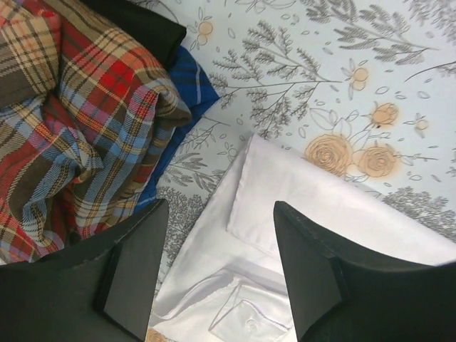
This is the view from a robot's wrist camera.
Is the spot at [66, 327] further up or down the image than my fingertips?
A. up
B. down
B

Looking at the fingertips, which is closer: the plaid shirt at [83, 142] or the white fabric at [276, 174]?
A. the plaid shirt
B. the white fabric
A

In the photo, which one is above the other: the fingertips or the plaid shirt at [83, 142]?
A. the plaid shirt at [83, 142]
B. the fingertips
A

